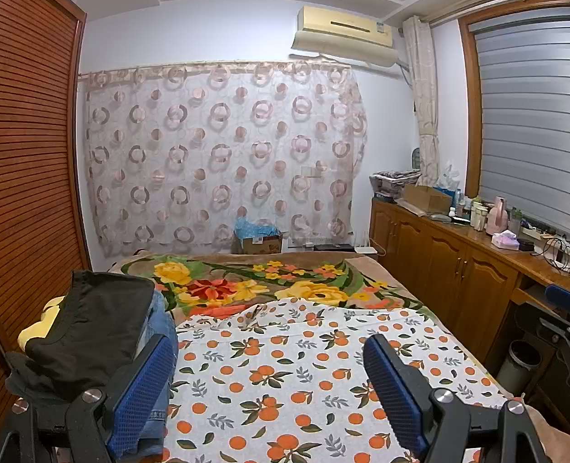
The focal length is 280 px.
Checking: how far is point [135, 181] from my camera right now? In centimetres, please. 191.5
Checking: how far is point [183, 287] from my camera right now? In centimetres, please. 117.9
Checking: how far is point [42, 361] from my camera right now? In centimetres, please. 18.0
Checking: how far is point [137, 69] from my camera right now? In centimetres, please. 169.4
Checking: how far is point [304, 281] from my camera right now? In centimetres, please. 129.1
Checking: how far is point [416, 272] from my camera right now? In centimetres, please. 178.0
